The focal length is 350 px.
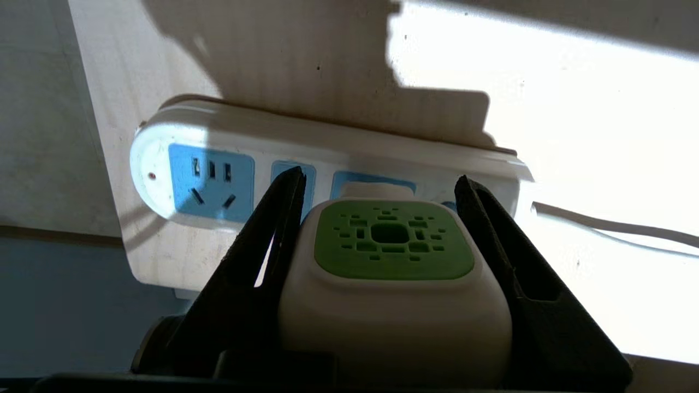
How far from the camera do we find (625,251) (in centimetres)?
20.7

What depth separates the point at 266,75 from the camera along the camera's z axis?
15.6 cm

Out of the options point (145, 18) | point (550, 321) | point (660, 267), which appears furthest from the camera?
point (660, 267)

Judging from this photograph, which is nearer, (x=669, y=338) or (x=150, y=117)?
(x=150, y=117)

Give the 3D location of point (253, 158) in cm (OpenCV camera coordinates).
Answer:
(-4.3, -1.8, 15.6)

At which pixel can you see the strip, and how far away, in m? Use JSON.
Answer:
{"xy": [218, 164], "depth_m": 0.158}

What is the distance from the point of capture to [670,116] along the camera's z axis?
158 mm

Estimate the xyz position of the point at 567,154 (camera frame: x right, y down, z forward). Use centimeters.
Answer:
(10.7, -2.1, 17.1)

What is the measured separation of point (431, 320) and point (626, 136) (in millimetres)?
159

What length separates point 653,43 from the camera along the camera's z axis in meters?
0.140

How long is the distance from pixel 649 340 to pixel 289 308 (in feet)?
1.022

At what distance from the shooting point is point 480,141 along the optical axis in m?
0.169

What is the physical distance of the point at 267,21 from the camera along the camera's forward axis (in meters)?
0.142

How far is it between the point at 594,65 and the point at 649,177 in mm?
74

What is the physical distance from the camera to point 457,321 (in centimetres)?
6.8

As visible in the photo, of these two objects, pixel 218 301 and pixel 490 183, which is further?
pixel 490 183

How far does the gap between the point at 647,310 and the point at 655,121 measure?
0.499 feet

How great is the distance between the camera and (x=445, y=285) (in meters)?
0.072
